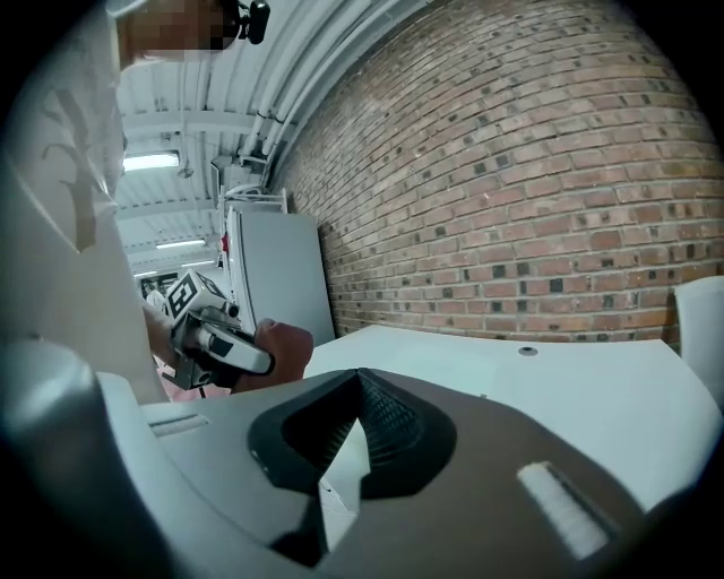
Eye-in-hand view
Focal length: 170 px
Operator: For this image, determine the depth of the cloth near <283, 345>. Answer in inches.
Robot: 7.0
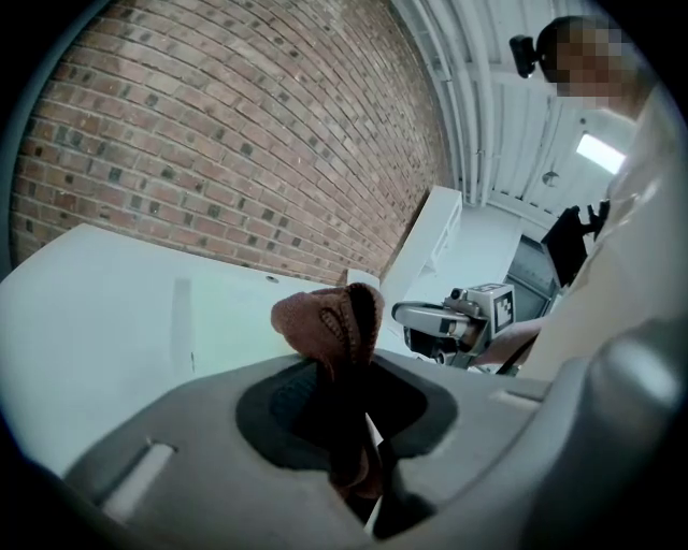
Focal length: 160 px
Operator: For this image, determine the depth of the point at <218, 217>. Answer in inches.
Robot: 18.6
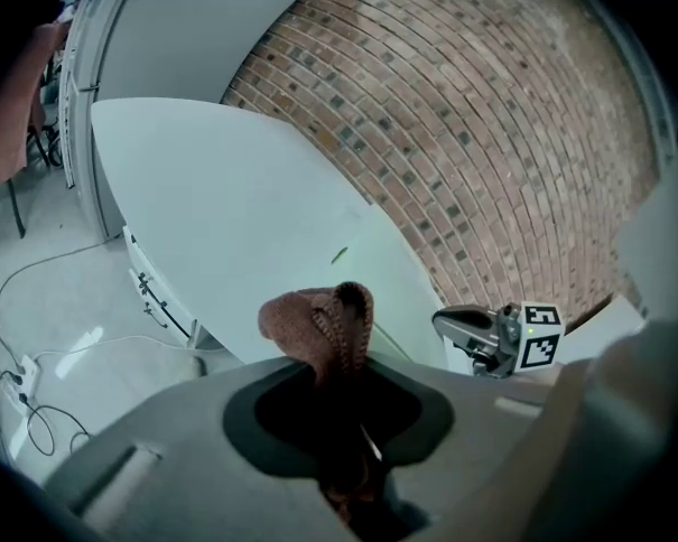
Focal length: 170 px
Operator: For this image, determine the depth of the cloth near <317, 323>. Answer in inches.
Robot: 3.5
